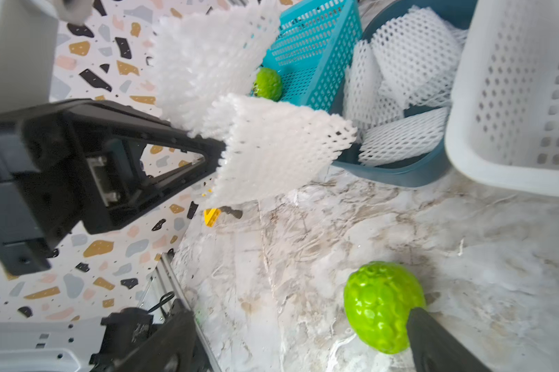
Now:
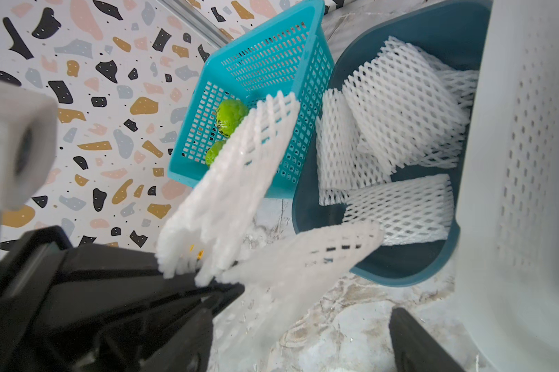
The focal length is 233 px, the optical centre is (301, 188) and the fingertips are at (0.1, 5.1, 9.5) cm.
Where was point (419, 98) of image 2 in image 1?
[432, 43]
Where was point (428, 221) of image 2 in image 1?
[430, 133]
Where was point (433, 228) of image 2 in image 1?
[434, 136]
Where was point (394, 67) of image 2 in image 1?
[415, 22]
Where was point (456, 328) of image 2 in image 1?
[447, 224]
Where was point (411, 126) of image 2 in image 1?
[424, 64]
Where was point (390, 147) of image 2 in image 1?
[406, 82]
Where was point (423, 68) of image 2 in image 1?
[437, 24]
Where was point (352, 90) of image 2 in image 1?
[379, 41]
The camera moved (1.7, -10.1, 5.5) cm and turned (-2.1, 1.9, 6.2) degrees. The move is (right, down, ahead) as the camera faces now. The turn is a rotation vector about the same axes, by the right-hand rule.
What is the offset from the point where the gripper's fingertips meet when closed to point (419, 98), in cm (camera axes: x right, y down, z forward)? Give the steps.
Same point in image 1: (432, 43)
Lens distortion: small, but non-square pixels can throw off triangulation
Depth: about 20.8 cm
Right of the camera: about 10.5 cm
Down from the camera: about -7.5 cm
From the fingertips = (right, down, depth) - fingertips = (10.5, -7.5, 20.8) - (0.1, 5.1, 9.5) = (10.4, -12.6, 11.3) cm
Between the fingers? no
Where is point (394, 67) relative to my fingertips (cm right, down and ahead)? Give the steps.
Same point in image 1: (415, 22)
Lens distortion: small, but non-square pixels can throw off triangulation
Depth: about 22.2 cm
Right of the camera: about 8.9 cm
Down from the camera: about -10.8 cm
From the fingertips = (right, down, depth) - fingertips = (8.9, -10.8, 22.2) - (0.1, 5.1, 9.5) = (8.8, -15.9, 12.7) cm
Between the fingers? no
